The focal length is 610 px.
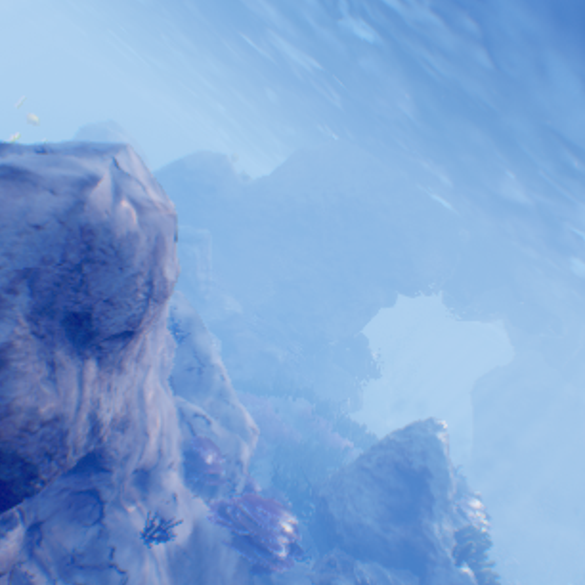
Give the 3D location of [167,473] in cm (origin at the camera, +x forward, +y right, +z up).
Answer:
(941, -189, -278)

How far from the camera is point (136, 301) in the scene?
6452 mm

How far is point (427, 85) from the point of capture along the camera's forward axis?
1858 centimetres

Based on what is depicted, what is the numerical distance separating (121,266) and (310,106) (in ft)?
80.9

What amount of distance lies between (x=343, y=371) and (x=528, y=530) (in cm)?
1281

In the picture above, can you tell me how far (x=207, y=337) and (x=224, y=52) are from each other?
68.3 ft

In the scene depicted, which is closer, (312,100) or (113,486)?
(113,486)

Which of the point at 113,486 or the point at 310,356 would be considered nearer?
the point at 113,486

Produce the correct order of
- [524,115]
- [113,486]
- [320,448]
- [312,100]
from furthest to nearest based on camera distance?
[312,100], [320,448], [524,115], [113,486]

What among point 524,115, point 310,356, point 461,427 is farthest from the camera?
point 461,427

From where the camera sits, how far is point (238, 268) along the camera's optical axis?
30257mm

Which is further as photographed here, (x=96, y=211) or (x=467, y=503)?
(x=467, y=503)

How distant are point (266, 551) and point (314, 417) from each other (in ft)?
43.8

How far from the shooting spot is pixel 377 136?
2662cm

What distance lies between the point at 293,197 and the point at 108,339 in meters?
23.5

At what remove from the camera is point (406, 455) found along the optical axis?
13951 mm

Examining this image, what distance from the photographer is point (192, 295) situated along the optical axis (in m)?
24.9

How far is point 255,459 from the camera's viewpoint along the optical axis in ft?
65.3

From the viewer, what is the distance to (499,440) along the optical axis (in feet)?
115

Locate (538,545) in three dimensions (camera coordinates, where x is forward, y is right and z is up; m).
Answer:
(30.74, 12.95, -13.34)

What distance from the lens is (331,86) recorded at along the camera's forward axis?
24705 mm

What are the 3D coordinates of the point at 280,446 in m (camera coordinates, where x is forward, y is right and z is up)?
(19.97, -0.35, -5.09)

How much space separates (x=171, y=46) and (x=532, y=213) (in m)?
25.0
